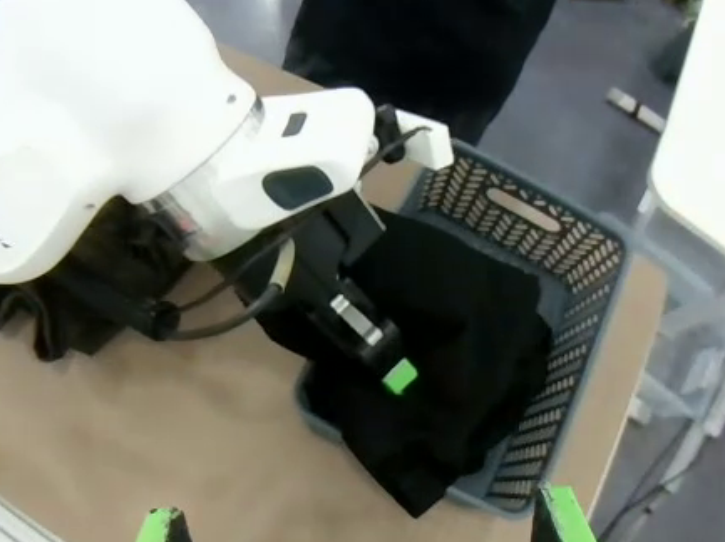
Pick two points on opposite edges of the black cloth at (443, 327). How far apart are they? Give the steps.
Real size ~ 20.8 cm
Edges: (334, 424), (512, 267)
Apparent size = sqrt((512 - 334)**2 + (424 - 267)**2) = 237 px
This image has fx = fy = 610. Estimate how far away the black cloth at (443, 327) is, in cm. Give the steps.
Depth = focal length * real size / apparent size = 610 * 20.8 / 237 = 53.5 cm
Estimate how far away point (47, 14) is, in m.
0.19
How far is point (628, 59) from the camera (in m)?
2.01
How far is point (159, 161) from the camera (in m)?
0.24
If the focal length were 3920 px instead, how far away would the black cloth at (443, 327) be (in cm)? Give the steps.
Depth = focal length * real size / apparent size = 3920 * 20.8 / 237 = 344.0 cm
